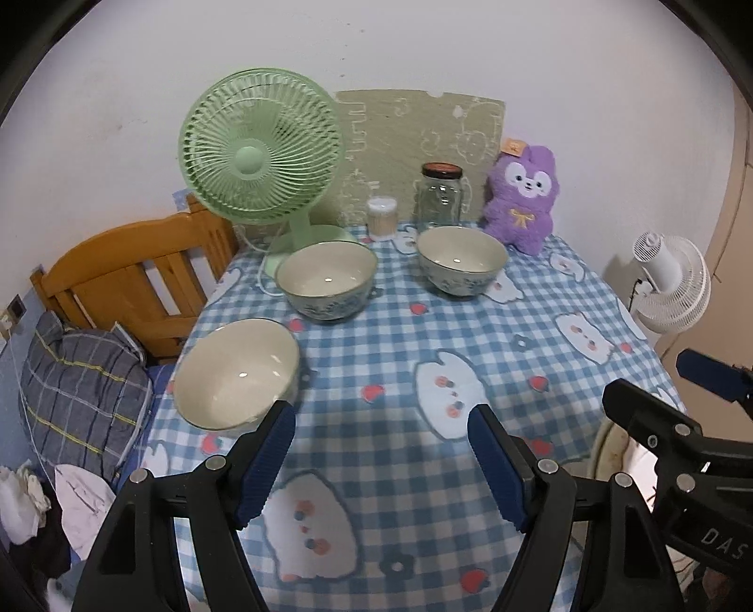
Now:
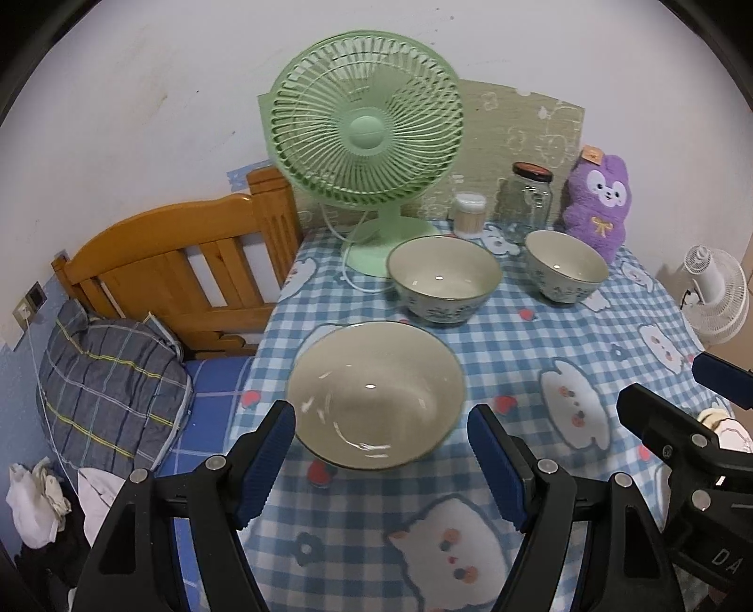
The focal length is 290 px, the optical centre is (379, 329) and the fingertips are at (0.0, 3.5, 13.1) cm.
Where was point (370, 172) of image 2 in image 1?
[258, 192]
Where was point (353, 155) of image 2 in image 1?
[240, 179]
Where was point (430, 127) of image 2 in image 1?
[306, 151]
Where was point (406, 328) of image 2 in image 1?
[269, 325]
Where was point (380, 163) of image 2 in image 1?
[265, 184]
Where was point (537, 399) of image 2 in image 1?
[408, 388]
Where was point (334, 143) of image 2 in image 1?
[227, 170]
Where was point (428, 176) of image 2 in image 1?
[310, 191]
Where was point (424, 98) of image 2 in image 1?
[300, 124]
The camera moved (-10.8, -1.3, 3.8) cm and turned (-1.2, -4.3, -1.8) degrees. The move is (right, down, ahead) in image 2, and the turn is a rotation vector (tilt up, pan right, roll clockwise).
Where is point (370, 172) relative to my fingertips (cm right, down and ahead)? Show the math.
Match in image 1: (258, 192)
Lens distortion: too large to triangulate
Estimated depth ≈ 26.5 cm
Right of the camera ≈ -0.9 cm
Down from the camera ≈ -16.1 cm
Offset = (right, down, depth) - fingertips = (-0.9, -16.1, 26.5) - (0.0, 3.5, 13.1) = (-0.9, -19.6, 13.4) cm
Would closing now pinch that exact spot? no
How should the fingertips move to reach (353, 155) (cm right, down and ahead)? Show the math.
Match in image 1: (240, 179)
Lens distortion: too large to triangulate
Estimated depth ≈ 24.6 cm
Right of the camera ≈ -2.6 cm
Down from the camera ≈ -17.1 cm
Offset = (right, down, depth) - fingertips = (-2.6, -17.1, 24.6) - (0.0, 3.5, 13.1) = (-2.6, -20.6, 11.5) cm
Would closing now pinch that exact spot? no
